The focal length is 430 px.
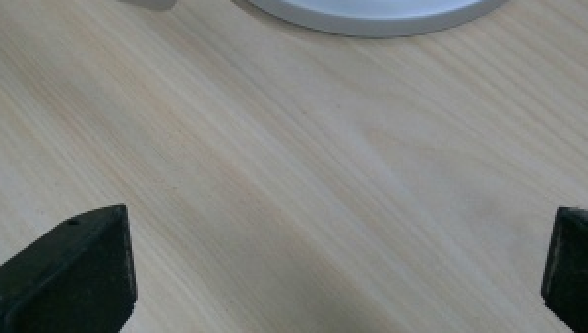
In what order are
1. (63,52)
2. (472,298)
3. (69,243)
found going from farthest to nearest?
1. (63,52)
2. (472,298)
3. (69,243)

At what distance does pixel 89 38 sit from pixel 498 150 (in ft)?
0.659

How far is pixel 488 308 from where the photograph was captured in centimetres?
16.3

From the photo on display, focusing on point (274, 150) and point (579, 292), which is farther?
point (274, 150)

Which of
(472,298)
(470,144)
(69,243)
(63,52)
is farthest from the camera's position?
(63,52)

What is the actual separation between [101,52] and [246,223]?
0.114 meters

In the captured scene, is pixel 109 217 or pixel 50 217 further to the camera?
pixel 50 217

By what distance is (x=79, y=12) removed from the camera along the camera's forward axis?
0.221 m

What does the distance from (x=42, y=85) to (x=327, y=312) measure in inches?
6.64

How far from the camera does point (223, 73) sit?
0.206 meters

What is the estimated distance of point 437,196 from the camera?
0.180 metres

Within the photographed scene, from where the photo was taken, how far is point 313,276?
17.0 centimetres

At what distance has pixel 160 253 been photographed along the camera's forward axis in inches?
6.91

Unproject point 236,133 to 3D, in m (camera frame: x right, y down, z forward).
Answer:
(-0.025, -0.015, 0.194)

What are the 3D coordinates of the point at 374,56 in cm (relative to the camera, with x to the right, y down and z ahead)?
(3.9, -5.2, 20.7)

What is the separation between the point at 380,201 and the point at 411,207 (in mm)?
13

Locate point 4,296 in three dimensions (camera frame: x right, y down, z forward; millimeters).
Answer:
(-39, 18, 58)

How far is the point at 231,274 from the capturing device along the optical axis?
0.171 m

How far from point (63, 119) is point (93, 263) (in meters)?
0.148

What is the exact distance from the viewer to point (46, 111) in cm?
20.1

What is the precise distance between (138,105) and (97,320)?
0.142 meters

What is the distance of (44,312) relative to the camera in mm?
62

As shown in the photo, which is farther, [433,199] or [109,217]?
[433,199]
